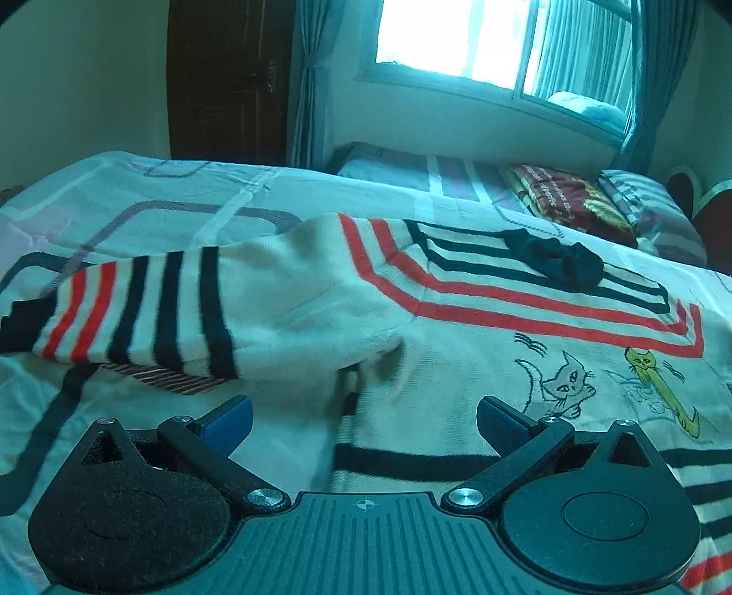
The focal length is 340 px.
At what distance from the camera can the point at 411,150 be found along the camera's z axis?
169.4cm

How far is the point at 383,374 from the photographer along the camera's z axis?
21.7 centimetres

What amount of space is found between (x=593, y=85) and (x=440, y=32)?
1.917m

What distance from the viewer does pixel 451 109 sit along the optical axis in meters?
1.533

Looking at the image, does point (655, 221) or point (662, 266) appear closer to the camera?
point (662, 266)

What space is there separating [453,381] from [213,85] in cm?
211.7

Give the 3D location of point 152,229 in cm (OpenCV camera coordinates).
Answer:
(-24.4, -10.0, 31.8)

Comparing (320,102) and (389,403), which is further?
(320,102)

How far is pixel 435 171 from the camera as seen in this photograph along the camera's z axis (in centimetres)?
147.5

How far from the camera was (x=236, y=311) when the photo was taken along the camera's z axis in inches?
9.70

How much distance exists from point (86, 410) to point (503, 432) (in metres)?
0.245

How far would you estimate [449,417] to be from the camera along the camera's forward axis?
0.201m

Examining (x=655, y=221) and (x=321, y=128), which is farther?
(x=321, y=128)

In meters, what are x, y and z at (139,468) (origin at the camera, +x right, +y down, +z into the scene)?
(-0.055, 0.035, 0.062)

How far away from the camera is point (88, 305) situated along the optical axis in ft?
0.735

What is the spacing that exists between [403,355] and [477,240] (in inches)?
8.49

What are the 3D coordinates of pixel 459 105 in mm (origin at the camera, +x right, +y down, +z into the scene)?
(471, -1135, 1516)

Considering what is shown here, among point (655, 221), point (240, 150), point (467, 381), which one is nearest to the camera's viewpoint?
point (467, 381)

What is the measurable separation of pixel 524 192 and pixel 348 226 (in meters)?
1.312

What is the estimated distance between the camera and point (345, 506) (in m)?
0.062

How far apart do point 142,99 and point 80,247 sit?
195.3 cm

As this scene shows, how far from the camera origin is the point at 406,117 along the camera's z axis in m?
1.583

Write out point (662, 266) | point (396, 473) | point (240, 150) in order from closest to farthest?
point (396, 473)
point (662, 266)
point (240, 150)
